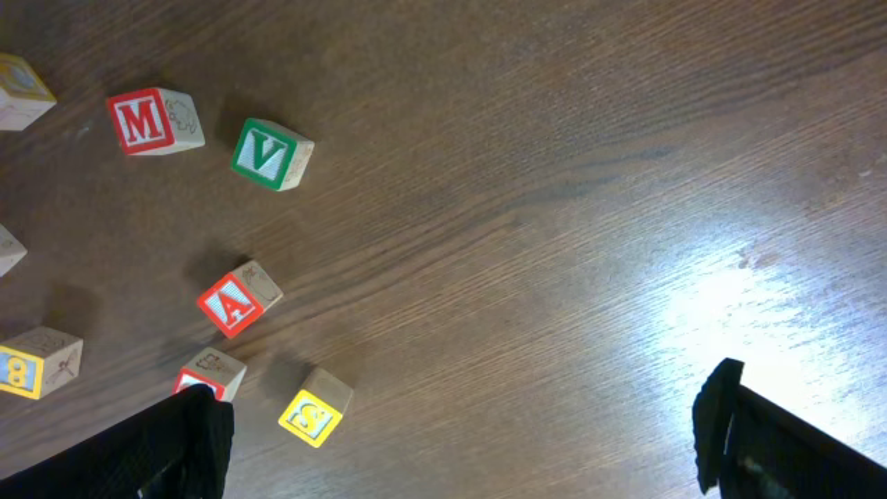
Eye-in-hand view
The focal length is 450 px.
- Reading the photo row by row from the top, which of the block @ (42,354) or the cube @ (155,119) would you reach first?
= the cube
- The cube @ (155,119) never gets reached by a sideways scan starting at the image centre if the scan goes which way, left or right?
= right
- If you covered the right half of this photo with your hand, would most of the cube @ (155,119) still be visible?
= yes
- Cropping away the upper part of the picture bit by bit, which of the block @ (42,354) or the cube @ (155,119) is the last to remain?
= the block
